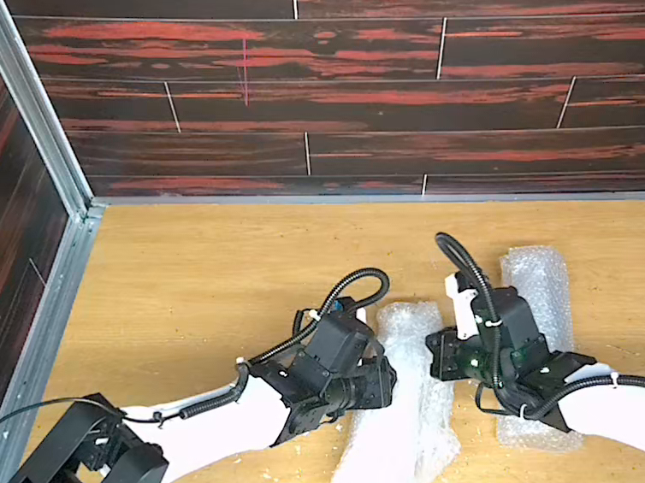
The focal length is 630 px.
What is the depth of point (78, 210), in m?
1.248
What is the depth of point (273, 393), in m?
0.632
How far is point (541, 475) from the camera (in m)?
0.884
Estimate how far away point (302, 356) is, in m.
0.704
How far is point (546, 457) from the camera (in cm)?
91.2
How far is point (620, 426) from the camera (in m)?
0.585
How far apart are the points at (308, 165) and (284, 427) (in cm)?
65.6
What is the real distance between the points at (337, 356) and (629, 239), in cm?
72.2
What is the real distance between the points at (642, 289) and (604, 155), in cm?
26.9
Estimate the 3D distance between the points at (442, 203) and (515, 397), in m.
0.605
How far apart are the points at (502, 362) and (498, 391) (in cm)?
3.3
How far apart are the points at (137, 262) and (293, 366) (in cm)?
53.9
